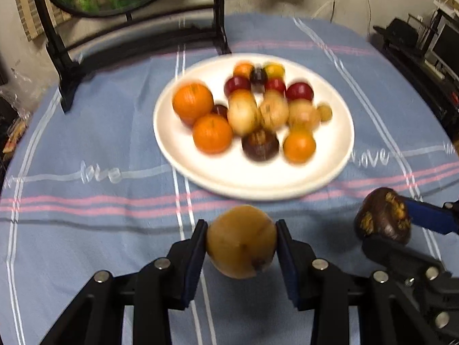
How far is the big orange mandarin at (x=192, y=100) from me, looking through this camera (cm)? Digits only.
20.4
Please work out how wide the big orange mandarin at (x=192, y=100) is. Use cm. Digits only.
4.3
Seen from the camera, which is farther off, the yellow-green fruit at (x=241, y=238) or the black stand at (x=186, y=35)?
black stand
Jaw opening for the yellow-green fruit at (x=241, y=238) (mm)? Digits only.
39
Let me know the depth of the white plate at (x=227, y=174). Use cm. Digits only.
22.7
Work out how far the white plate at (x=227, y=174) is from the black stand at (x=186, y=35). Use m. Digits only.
0.307
